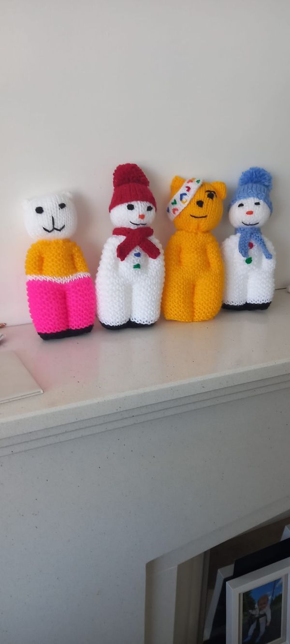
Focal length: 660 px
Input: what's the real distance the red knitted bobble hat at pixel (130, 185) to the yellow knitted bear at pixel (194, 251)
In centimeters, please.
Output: It comes to 15.4 centimeters.
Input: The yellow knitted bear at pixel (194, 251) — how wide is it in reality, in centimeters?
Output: Probably around 8.9 centimeters.
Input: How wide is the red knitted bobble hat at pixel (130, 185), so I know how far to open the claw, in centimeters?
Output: 7.3 centimeters wide.
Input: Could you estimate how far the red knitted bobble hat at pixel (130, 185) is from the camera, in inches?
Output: Its depth is about 40.0 inches.
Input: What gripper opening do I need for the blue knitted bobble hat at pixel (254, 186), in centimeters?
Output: Maybe 8.3 centimeters.
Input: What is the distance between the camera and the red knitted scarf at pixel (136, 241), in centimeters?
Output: 102.0 centimeters from the camera.
